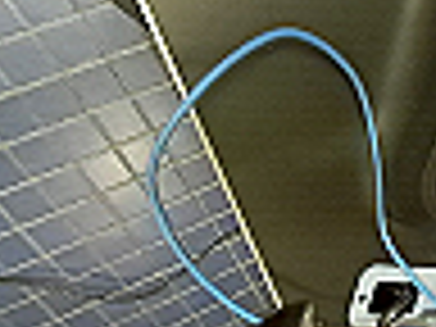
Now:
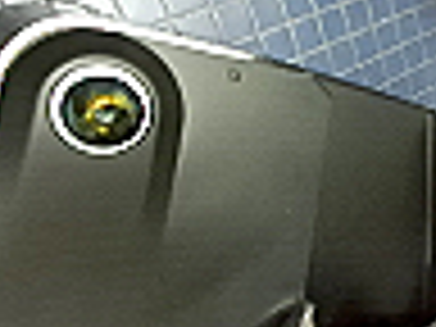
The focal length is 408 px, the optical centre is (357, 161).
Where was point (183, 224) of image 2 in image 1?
out of view
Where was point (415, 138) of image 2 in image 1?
out of view
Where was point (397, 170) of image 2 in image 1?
out of view
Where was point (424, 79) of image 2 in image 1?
out of view
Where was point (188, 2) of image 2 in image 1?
out of view
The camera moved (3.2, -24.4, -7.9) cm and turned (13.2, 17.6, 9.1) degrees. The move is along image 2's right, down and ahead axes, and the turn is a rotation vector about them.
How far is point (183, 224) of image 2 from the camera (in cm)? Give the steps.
Same point in image 1: out of view, so can't triangulate
Depth ≈ 28.5 cm
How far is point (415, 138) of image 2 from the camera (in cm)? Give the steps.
Same point in image 1: out of view, so can't triangulate
Depth ≈ 49.0 cm
